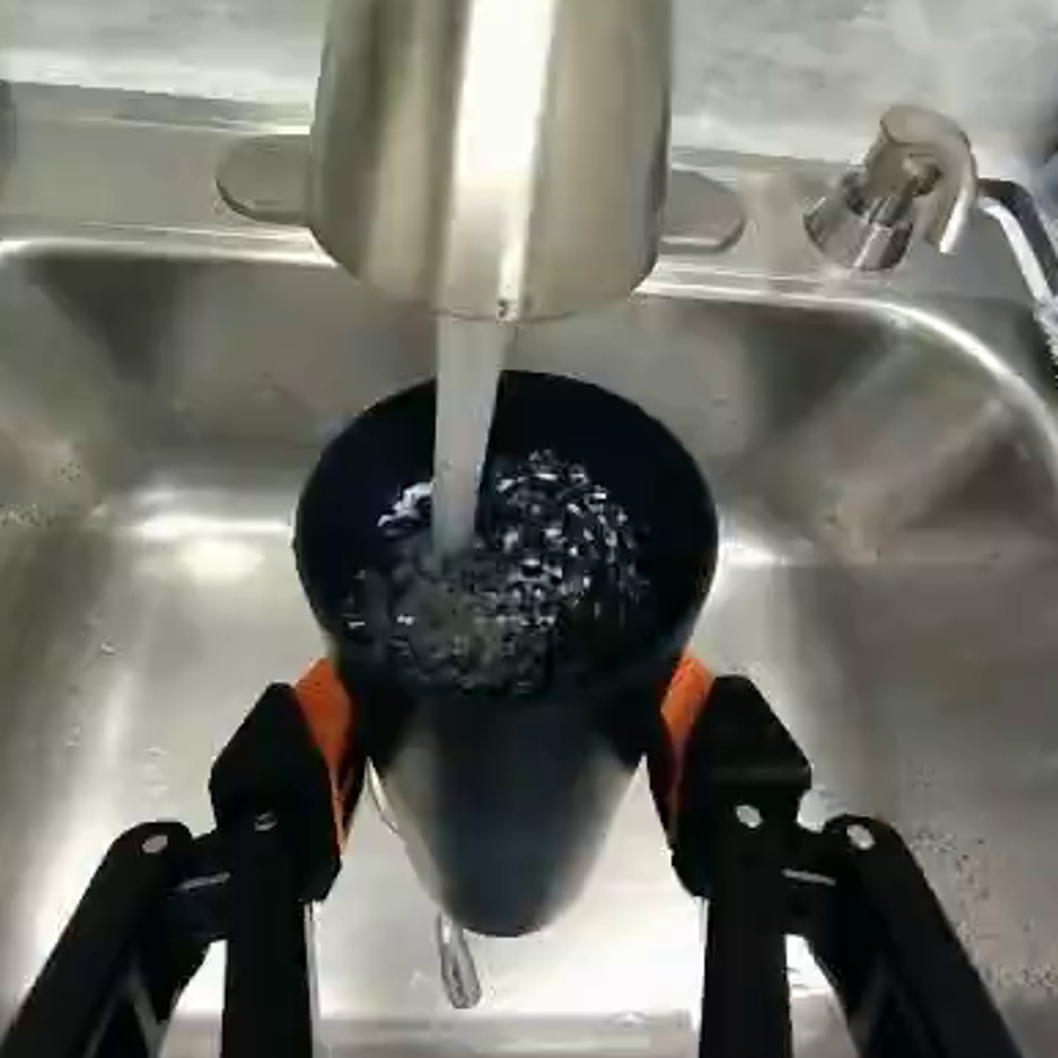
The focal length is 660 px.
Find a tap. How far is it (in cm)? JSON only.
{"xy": [489, 135], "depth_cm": 7.8}
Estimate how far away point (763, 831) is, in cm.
12.0
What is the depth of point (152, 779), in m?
0.391
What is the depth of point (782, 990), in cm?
9.4
